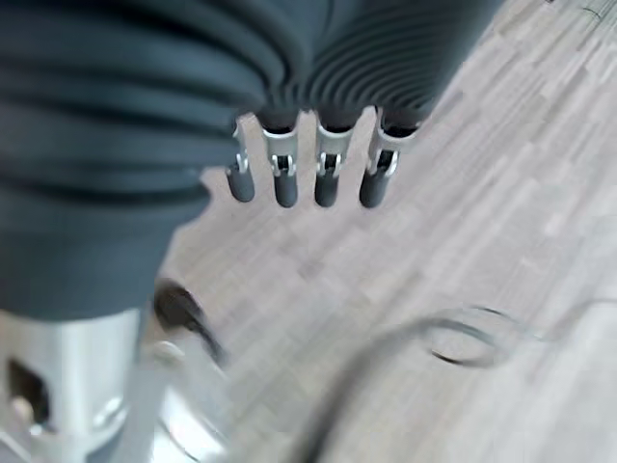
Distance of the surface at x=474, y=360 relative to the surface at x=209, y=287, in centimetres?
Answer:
Close to 54.5 cm.
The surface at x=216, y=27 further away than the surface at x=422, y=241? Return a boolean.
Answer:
False
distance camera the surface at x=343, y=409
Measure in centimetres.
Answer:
About 55.2 cm from the camera.
